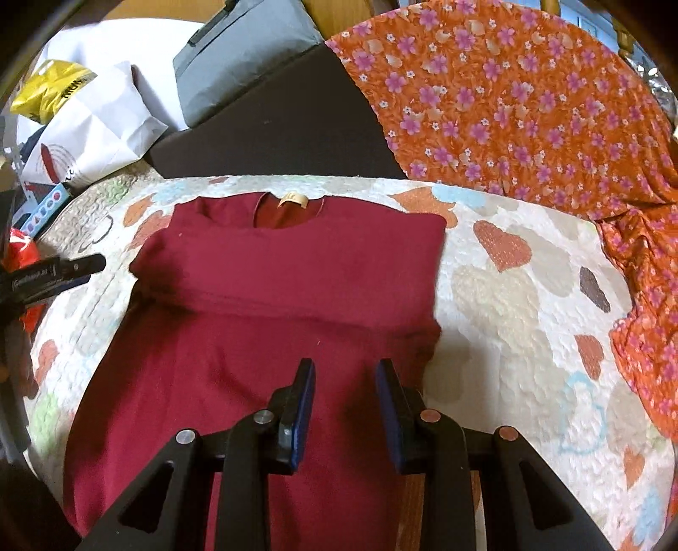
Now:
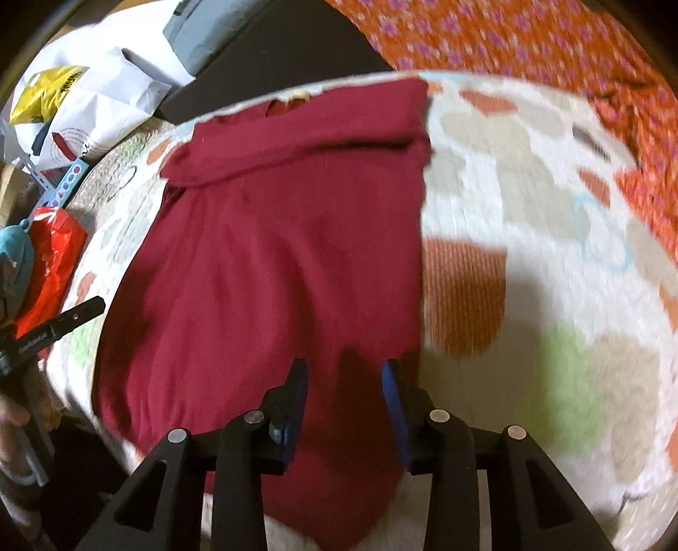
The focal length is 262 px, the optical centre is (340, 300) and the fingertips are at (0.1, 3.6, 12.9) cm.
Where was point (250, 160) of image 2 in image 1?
[229, 301]
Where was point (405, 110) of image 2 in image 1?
[416, 285]
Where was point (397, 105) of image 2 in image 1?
[407, 270]
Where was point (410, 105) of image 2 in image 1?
[422, 273]
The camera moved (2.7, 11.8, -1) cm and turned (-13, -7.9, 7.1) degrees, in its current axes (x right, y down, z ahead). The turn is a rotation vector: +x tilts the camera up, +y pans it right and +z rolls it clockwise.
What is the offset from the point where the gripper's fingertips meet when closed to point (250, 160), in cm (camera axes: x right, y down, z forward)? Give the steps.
In image 1: (229, 301)
Lens distortion: too large to triangulate
Depth by eye ≈ 26.3 cm
Right of the camera ≈ -10.6 cm
Down from the camera ≈ -16.4 cm
Offset = (right, down, depth) - fingertips = (-10.6, -16.4, 26.3) - (0.1, 3.6, 12.9) = (-10.7, -20.0, 13.4) cm
Between the fingers? no
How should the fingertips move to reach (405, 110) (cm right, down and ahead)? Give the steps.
In image 1: (416, 285)
Lens distortion: too large to triangulate
Depth by eye ≈ 20.9 cm
Right of the camera ≈ 6.6 cm
Down from the camera ≈ -19.3 cm
Offset = (right, down, depth) - fingertips = (6.6, -19.3, 20.9) - (0.1, 3.6, 12.9) = (6.5, -22.9, 8.0) cm
Between the fingers? no
